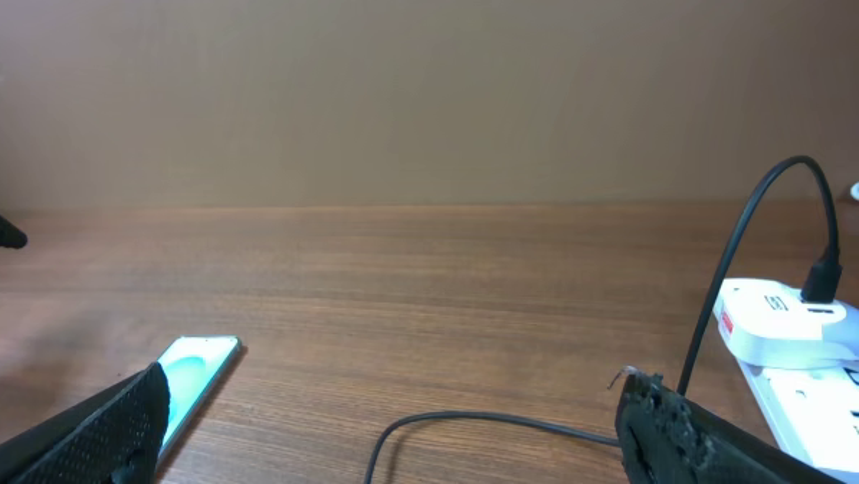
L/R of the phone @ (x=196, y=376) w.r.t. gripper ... left
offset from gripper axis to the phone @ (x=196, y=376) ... left 16.0 centimeters; down 19.6 centimeters
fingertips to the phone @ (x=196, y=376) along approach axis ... 21.6 centimeters
